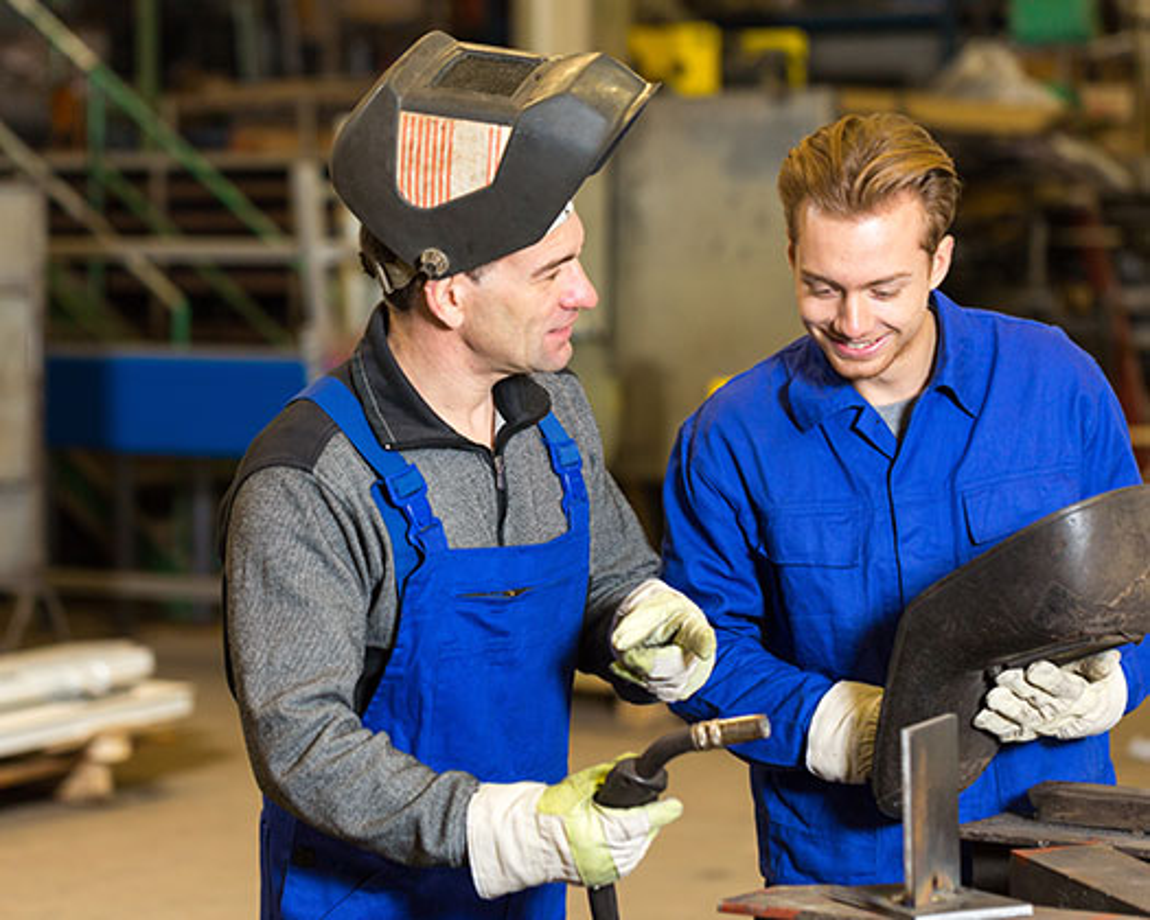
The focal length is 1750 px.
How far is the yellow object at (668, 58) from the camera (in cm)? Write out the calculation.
Endpoints: (628, 57), (722, 58)
True span ≈ 35.4 cm
Apparent span = √((722 - 628)² + (58 - 57)²) = 94 px
Distance = focal length × true span / apparent span = 1750 × 35.4 / 94 = 659.0 cm
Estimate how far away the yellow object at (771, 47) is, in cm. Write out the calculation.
Endpoints: (736, 47), (809, 47)
True span ≈ 30.9 cm
Apparent span = 809 - 736 = 73 px
Distance = focal length × true span / apparent span = 1750 × 30.9 / 73 = 740.8 cm
